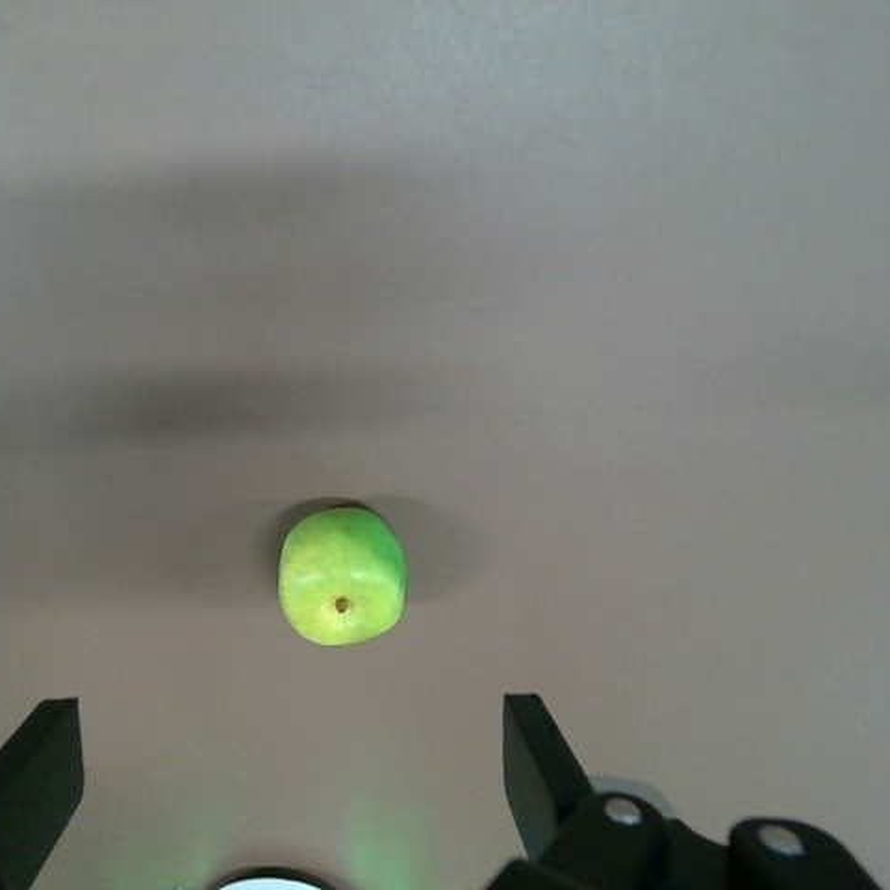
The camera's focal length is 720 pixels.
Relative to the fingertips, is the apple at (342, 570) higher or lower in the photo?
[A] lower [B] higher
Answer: [B]
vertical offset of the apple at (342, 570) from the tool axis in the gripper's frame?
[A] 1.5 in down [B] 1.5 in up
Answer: [A]
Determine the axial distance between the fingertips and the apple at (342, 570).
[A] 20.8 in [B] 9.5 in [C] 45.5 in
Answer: [B]
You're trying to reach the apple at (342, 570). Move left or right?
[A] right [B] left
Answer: [A]
